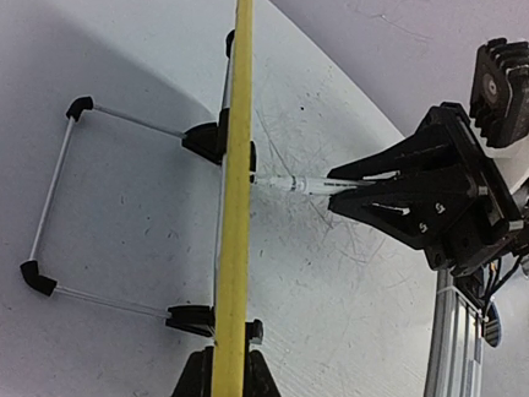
where's the yellow strip from the tool tip, lateral vertical and depth
[cm]
Answer:
right by 0.0; up by 2.9; forward by 0.4
